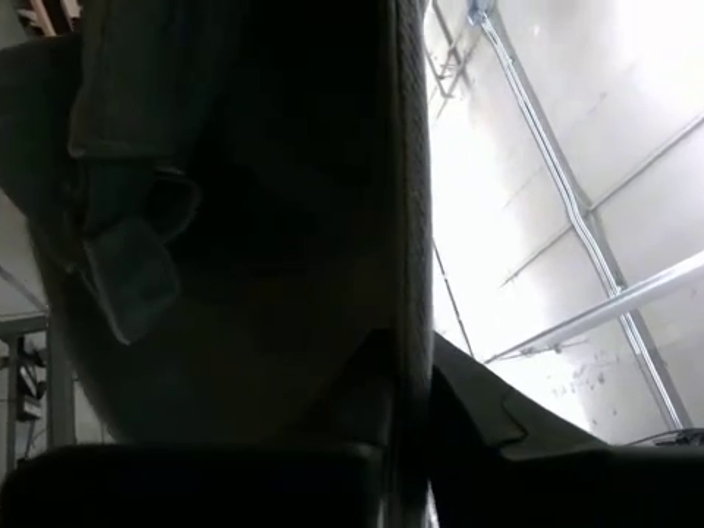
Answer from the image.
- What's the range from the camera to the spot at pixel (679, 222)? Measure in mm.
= 1906
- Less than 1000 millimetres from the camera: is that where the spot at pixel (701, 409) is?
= No.
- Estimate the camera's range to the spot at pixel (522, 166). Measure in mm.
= 2781
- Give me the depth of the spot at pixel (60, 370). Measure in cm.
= 245.2
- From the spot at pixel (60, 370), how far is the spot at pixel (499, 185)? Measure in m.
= 2.740
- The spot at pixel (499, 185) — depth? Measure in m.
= 2.997
